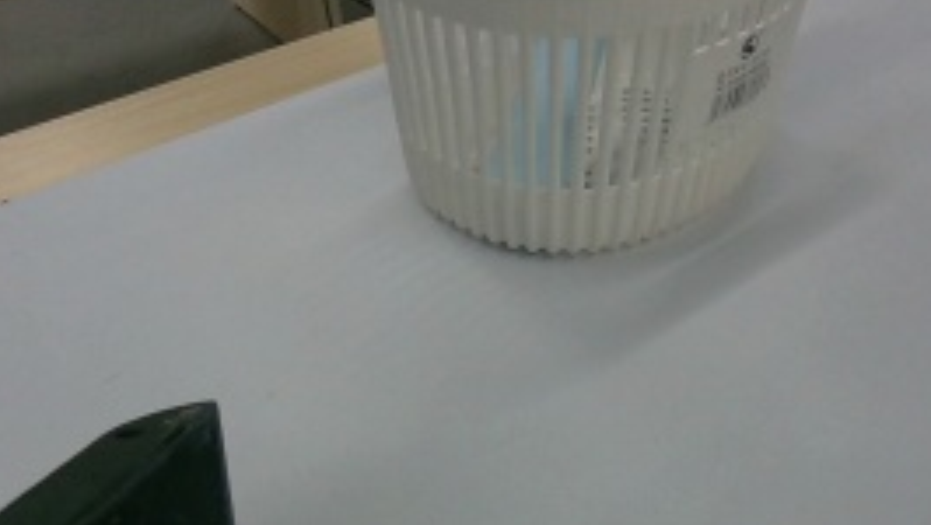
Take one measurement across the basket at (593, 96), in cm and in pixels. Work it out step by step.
Actual size ≈ 13.1 cm
Opposite edges: (393, 105), (775, 105)
Apparent size = 775 - 393 = 382 px
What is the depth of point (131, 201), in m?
0.298
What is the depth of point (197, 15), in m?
2.037
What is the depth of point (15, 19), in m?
2.031
